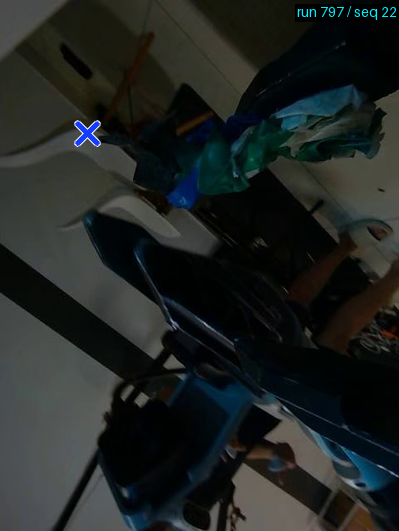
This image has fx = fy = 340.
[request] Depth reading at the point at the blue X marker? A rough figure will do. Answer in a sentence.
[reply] Its depth is about 1.10 meters.
